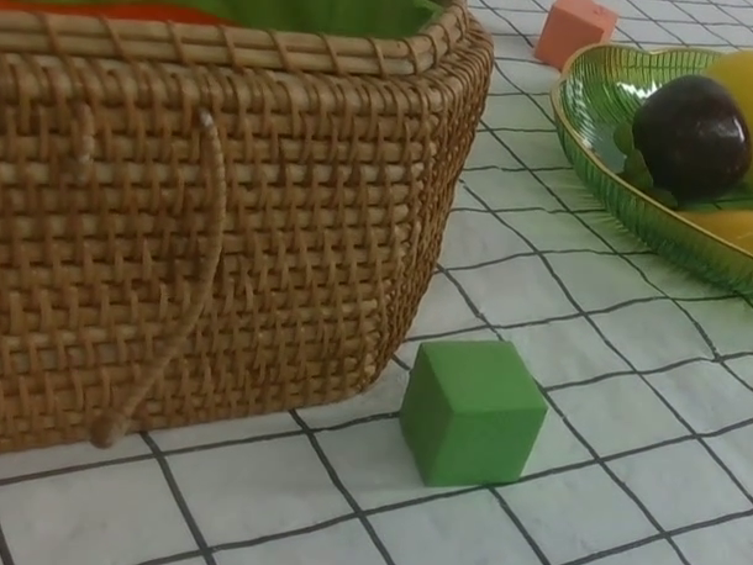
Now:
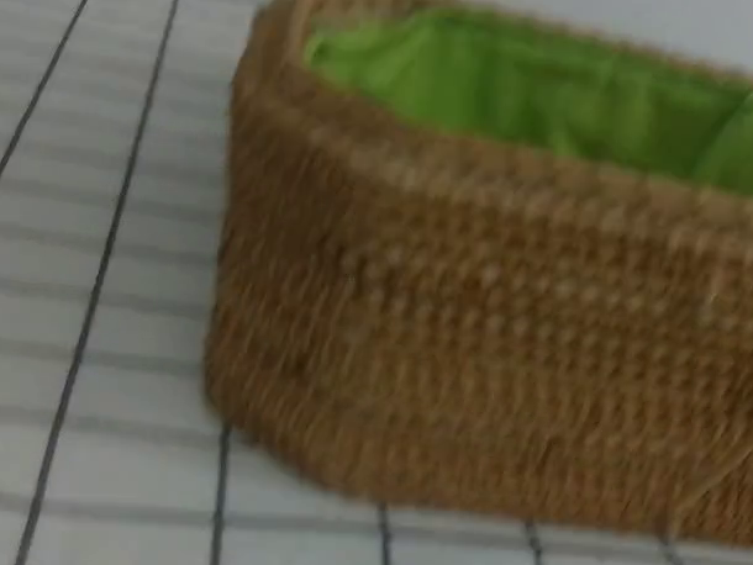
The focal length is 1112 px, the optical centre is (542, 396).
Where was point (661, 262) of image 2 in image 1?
[18, 116]
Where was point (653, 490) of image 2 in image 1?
[109, 384]
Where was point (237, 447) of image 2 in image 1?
out of view
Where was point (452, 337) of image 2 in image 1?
out of view
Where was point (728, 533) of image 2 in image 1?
[216, 403]
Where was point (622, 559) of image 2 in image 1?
[97, 463]
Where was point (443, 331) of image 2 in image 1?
out of view
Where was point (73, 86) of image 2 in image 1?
out of view
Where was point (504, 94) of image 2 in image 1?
out of view
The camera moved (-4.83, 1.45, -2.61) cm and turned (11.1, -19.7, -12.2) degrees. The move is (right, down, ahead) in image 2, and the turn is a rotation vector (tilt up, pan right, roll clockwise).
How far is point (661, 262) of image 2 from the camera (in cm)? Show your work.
Match in image 1: (18, 116)
Lens distortion: small
Without the rotation = (18, 116) rotated by (-11.1, 19.7, 12.2) degrees = (482, 298)
Disparity in x = 482 - 661 = -179 px
Pixels from centre = 482 - 542 = -60 px
Depth = (focal length * move right - pixels from centre * move ahead) / disparity = (1112 * (-4.83) - (-60) * (-2.61)) / (-179) = (-5370.96 - 156.6) / (-179) = -5527.56 / (-179) = 30.9 cm
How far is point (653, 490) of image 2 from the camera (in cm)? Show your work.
Match in image 1: (109, 384)
Lens distortion: small
Without the rotation = (109, 384) rotated by (-11.1, 19.7, 12.2) degrees = (497, 548)
Disparity in x = 497 - 653 = -156 px
Pixels from centre = 497 - 542 = -45 px
Depth = (focal length * move right - pixels from centre * move ahead) / disparity = (1112 * (-4.83) - (-45) * (-2.61)) / (-156) = (-5370.96 - 117.45) / (-156) = -5488.41 / (-156) = 35.2 cm
